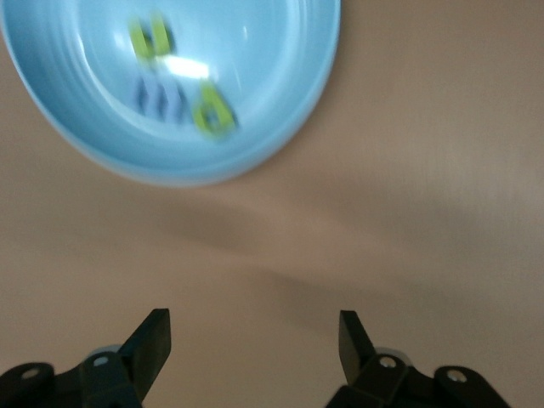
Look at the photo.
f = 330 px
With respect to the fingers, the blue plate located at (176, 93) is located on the left.
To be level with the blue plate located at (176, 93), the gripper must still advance 6.1 cm.
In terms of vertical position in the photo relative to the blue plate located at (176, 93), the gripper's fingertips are further down.
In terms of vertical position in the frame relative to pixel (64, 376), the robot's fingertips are further up.
